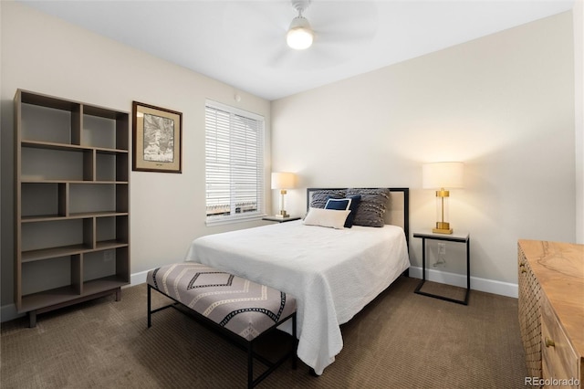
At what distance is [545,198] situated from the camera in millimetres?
2439

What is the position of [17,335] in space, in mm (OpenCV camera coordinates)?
(-2082, 1071, 1928)

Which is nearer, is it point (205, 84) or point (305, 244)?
point (305, 244)

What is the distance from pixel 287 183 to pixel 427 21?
8.60 feet

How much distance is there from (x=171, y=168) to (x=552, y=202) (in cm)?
415

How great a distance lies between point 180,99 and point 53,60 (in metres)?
1.24

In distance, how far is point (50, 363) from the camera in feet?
5.35

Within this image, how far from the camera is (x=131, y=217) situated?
2.91 metres

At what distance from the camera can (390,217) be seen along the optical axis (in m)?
3.33

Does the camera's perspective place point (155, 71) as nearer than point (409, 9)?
No

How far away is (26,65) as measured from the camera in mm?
2266

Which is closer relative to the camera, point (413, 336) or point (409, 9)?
point (413, 336)

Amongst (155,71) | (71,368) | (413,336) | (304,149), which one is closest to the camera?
(71,368)

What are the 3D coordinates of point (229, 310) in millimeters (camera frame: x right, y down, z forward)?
(-343, 634, 1395)

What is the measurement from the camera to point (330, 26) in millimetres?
2461

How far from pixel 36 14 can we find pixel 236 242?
2768 mm

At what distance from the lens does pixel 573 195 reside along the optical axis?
2.32 metres

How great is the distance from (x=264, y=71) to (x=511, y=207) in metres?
3.34

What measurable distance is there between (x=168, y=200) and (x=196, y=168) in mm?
599

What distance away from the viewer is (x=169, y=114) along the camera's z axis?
3270 millimetres

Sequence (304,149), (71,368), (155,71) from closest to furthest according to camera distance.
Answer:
(71,368), (155,71), (304,149)

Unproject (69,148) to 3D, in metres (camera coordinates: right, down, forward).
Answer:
(-2.02, -0.42, 2.30)

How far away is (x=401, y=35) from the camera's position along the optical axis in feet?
8.73
